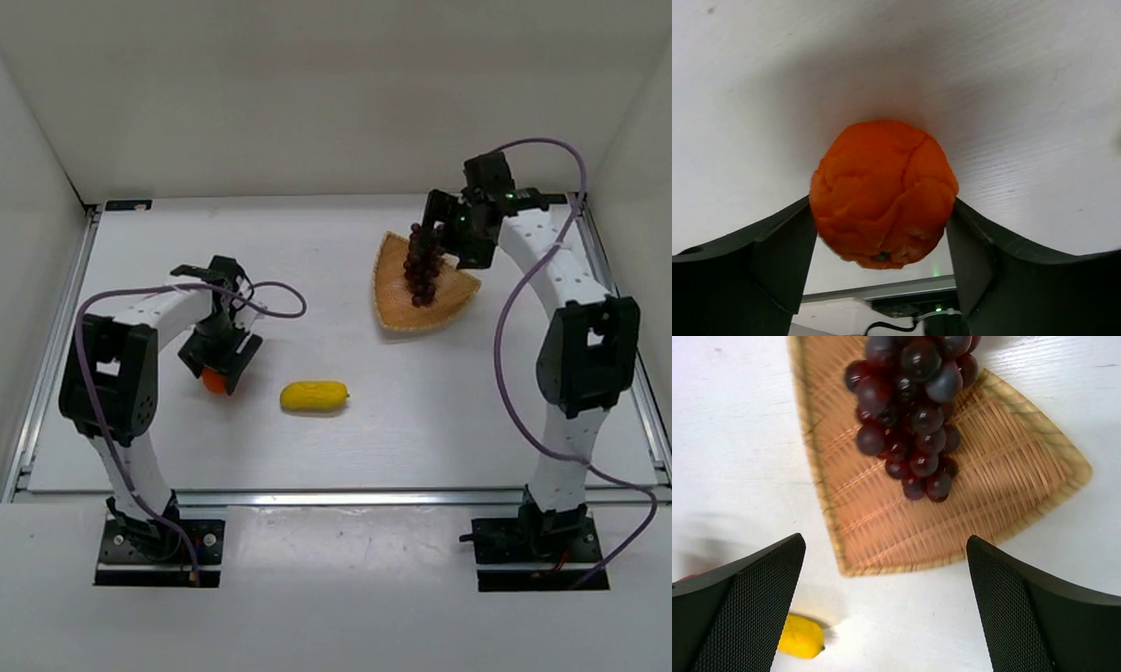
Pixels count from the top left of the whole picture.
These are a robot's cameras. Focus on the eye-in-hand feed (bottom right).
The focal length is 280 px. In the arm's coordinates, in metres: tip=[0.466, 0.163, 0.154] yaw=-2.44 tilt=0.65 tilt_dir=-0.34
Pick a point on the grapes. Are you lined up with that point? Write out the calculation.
Grapes: pixel (911, 413)
Spot straight below the gripper: (927, 496)
Offset right in the image ≈ 0.001 m
Offset up in the image ≈ 0.065 m
Image right, in the arm's axes = (cos(yaw), sin(yaw)) = (cos(-2.44), sin(-2.44)) = (-0.764, -0.645)
Image up, in the arm's axes = (-sin(yaw), cos(yaw)) = (0.645, -0.764)
Move = offset right · image right + offset up · image up = 0.001 · (-0.764, -0.645) + 0.065 · (0.645, -0.764) = (0.041, -0.050) m
Goal = tip + move = (0.466, 0.163) + (0.041, -0.050) = (0.507, 0.113) m
Distance to move = √(0.041² + (-0.050)²) = 0.065 m
Lined up (within 0.02 m)? 0.065 ≥ 0.02, so no
